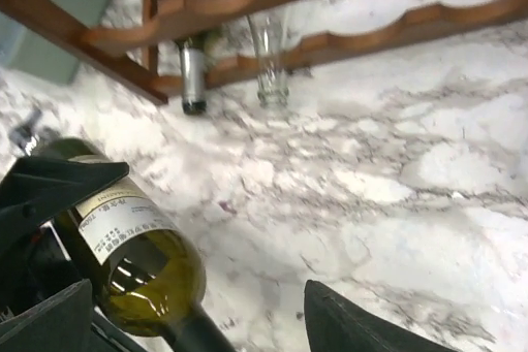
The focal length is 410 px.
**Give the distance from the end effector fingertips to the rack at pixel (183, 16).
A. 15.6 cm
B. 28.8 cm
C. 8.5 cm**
B. 28.8 cm

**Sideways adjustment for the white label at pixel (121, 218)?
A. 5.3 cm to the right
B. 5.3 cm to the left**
B. 5.3 cm to the left

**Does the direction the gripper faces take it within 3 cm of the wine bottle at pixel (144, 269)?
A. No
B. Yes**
A. No

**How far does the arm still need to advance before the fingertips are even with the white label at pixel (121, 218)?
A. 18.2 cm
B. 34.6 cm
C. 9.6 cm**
C. 9.6 cm

